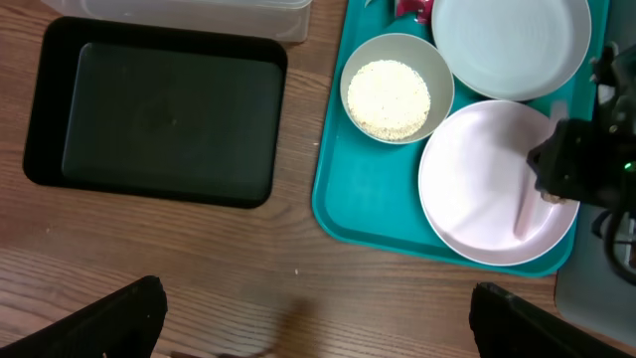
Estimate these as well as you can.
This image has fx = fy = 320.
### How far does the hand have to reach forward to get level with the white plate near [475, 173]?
27.3 cm

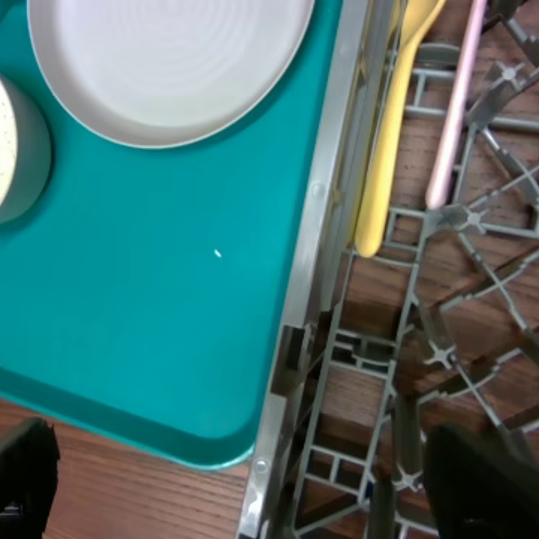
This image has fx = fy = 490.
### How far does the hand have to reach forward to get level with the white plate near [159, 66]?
25.6 cm

